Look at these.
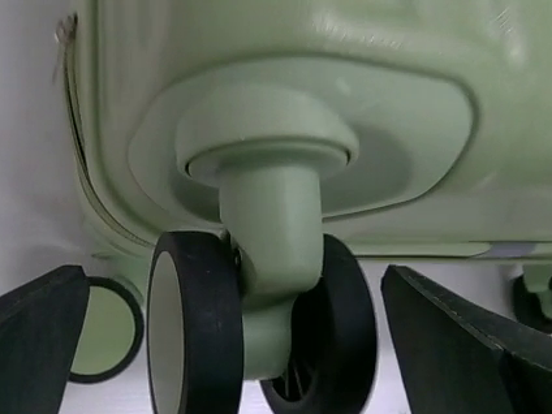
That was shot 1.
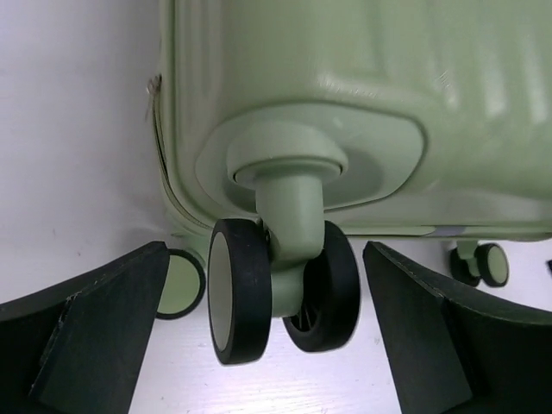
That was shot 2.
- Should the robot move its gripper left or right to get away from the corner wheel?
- right
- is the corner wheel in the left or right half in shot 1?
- left
